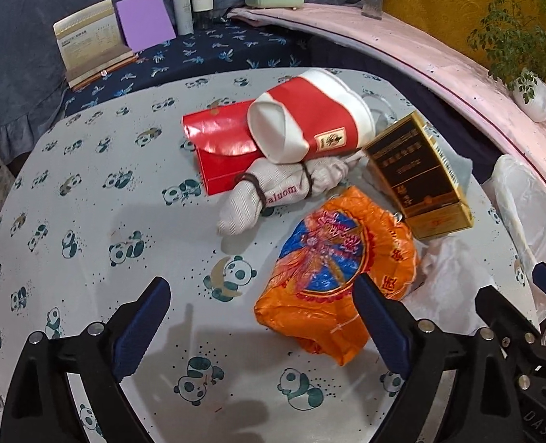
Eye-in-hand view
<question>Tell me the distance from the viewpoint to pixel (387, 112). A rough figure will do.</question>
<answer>11 inches</answer>
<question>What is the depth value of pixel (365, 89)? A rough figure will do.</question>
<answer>13 inches</answer>
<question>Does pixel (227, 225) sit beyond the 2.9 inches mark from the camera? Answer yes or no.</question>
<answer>yes</answer>
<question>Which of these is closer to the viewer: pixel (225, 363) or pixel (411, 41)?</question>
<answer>pixel (225, 363)</answer>
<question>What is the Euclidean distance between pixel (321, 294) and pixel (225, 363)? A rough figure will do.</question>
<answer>3 inches</answer>
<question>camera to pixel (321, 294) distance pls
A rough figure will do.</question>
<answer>6 inches</answer>
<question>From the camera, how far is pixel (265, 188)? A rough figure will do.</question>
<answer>7 inches</answer>
